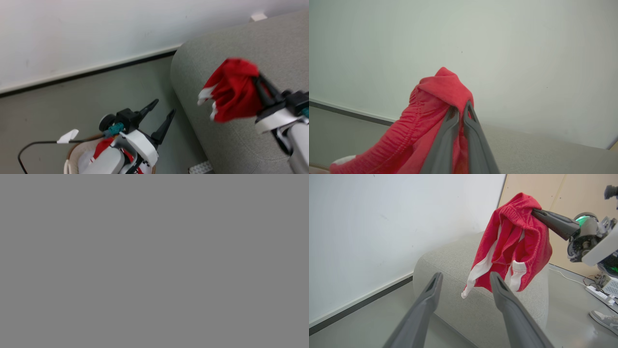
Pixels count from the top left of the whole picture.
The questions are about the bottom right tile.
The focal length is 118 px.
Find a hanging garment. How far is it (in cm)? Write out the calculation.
Position in the image: (516, 241)
Endpoints: (480, 241), (545, 265)
Span in pixels = √((545 − 480)² + (265 − 241)²) = 69 px
True span ≈ 12.6 cm
Distance = focal length × true span / span in pixels = 118 × 12.6 / 69 = 21.5 cm
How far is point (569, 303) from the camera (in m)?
0.961
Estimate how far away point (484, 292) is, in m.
0.394
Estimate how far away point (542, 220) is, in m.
0.199
